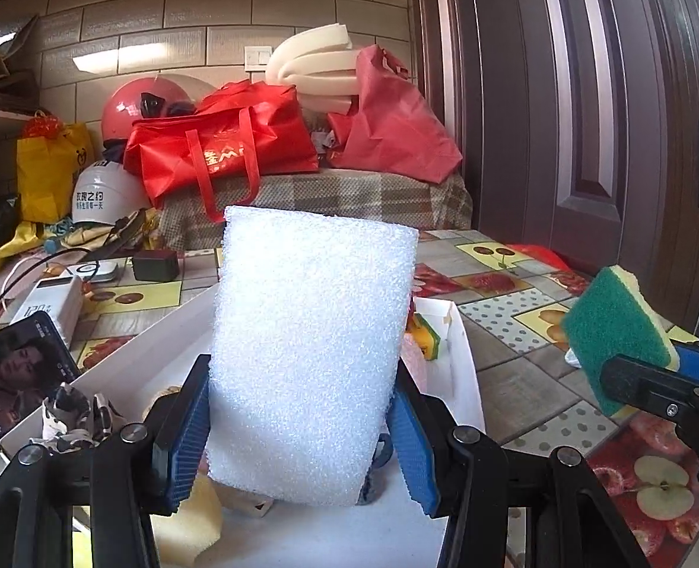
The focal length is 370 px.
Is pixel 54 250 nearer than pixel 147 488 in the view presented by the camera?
No

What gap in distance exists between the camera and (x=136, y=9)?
2.399 feet

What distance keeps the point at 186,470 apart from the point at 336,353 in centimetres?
4.9

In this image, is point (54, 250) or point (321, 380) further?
point (54, 250)

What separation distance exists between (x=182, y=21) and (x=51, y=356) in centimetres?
106.7

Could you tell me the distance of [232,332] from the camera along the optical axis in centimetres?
9.5

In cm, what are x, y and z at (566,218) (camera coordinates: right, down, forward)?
(57.1, -16.3, 82.2)

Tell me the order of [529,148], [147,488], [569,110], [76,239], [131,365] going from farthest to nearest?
[529,148]
[569,110]
[76,239]
[131,365]
[147,488]

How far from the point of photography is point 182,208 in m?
0.698

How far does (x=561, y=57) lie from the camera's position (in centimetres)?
69.9

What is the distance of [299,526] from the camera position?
158mm

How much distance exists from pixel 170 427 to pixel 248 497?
11.1cm

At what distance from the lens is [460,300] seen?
0.458 metres

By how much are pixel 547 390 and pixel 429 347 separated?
4.64 inches

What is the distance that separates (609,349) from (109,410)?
0.271 metres

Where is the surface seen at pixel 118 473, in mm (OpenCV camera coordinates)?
(-45, 39, 55)

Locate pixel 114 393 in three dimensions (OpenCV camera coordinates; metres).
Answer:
(-0.170, 0.083, 0.220)

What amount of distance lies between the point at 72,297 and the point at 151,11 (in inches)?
38.37

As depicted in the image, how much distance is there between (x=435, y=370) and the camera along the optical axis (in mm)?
308

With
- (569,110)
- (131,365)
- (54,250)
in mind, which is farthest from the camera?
(569,110)

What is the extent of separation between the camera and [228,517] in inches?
6.19

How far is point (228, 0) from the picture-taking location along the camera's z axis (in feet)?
2.711

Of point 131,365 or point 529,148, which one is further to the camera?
point 529,148
